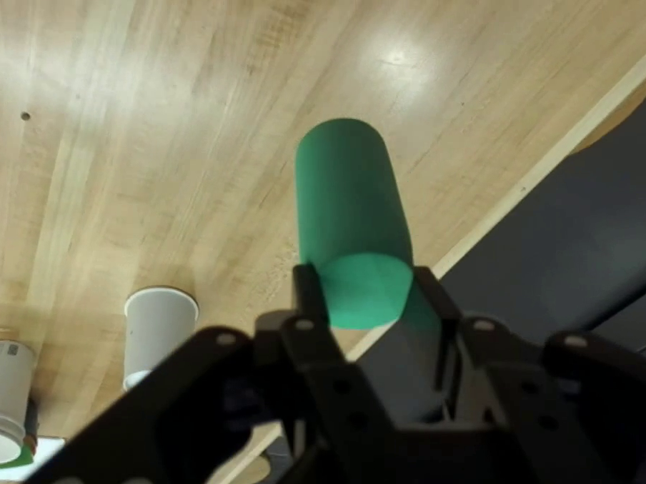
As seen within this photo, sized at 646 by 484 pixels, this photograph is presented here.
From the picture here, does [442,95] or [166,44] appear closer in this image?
[166,44]

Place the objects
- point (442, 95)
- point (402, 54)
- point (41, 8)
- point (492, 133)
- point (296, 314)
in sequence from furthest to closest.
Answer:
point (492, 133)
point (442, 95)
point (402, 54)
point (41, 8)
point (296, 314)

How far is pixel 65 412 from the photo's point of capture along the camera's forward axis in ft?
2.25

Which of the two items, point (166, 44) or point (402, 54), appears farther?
point (402, 54)

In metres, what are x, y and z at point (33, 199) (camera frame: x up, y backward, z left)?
(0.037, -0.428, 0.248)

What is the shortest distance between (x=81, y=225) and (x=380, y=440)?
0.44m

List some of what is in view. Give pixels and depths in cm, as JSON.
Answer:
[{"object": "tabletop", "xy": [134, 167], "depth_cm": 42.0}, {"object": "green cylinder", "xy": [352, 195], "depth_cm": 17.6}]

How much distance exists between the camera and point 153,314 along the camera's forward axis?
503 millimetres

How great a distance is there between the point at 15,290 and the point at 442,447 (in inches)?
20.86

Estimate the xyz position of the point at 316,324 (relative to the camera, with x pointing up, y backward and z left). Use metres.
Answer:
(-0.020, -0.126, 0.002)

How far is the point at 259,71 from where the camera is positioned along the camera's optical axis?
376 mm

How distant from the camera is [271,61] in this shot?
373 millimetres

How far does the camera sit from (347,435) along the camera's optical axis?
0.275 feet

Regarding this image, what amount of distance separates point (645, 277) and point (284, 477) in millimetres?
2511

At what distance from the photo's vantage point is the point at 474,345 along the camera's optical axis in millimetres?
122

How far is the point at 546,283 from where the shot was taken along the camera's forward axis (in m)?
2.18

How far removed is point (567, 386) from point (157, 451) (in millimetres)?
88

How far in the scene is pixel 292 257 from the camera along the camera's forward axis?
0.51m
